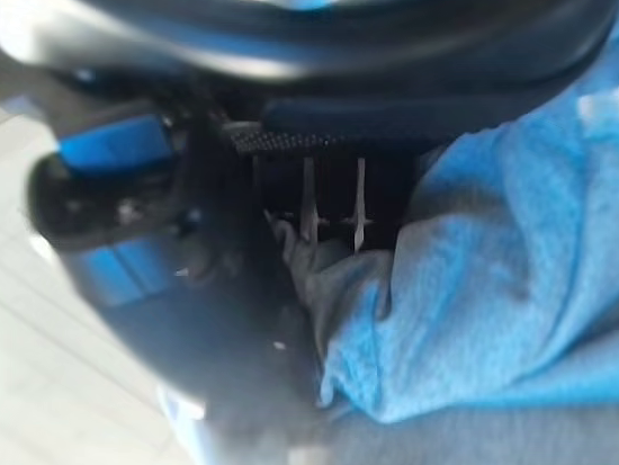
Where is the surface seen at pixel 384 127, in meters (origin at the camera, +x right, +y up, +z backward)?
(0.015, 0.021, -0.070)

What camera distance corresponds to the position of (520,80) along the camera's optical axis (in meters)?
0.066

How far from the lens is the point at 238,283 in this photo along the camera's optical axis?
65 millimetres

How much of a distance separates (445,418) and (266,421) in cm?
4.2

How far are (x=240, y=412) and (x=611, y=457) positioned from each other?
0.250 feet

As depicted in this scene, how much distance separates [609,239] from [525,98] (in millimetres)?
34

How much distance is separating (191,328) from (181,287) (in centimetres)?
1.1

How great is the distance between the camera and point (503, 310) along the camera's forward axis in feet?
0.225

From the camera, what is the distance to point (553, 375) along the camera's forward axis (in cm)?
6.9

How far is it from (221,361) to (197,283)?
0.87 inches

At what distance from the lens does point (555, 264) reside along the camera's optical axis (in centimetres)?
7.0

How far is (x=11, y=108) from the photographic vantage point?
0.055 metres

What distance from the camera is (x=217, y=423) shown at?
0.078m

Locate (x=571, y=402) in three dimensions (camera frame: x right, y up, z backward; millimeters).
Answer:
(55, -36, -69)

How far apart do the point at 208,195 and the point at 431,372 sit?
57 millimetres

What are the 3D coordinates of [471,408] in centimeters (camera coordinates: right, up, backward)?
(3.6, -3.9, -7.4)

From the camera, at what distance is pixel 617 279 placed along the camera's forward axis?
2.70 inches

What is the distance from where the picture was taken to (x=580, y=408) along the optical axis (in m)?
0.069
